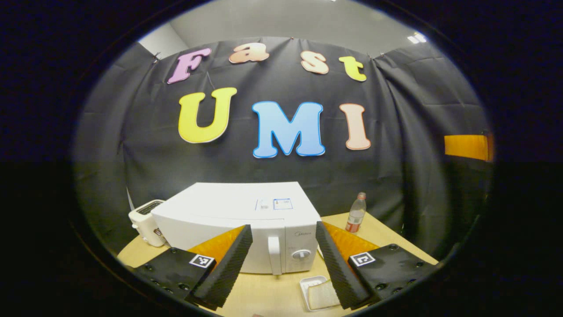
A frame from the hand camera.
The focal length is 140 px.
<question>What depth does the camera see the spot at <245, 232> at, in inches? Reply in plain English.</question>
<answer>In this image, the depth of the spot at <245, 232> is roughly 5.0 inches.</answer>
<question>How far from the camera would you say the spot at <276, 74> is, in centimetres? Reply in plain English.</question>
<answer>The camera sees the spot at <276, 74> at a depth of 63.2 centimetres.</answer>
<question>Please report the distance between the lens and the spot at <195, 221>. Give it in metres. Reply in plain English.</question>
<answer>Relative to the camera, the spot at <195, 221> sits at a depth of 0.229 metres.</answer>
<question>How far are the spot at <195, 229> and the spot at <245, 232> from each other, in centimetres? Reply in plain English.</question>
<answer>The vector from the spot at <195, 229> to the spot at <245, 232> has a length of 19.2 centimetres.</answer>
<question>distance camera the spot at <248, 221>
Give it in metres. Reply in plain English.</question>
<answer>The spot at <248, 221> is at a depth of 0.256 metres.</answer>
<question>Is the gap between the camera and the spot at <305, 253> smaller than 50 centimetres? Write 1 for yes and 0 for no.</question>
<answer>1</answer>
